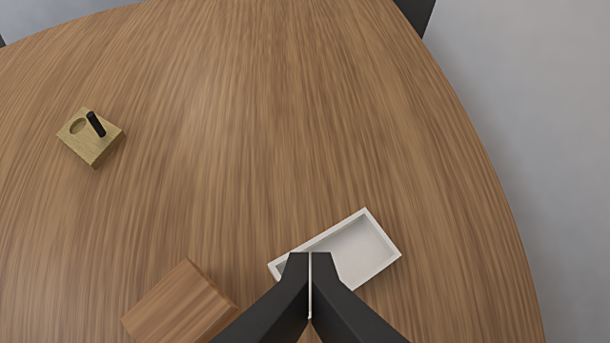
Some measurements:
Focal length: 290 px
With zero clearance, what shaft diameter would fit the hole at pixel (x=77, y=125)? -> 0.9 inches.
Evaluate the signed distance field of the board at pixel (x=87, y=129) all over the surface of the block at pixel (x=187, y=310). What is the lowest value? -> 5.5 inches.
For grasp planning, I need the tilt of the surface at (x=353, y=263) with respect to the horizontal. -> 0°.
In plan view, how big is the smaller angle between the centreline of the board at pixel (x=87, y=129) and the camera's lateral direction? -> 27°.
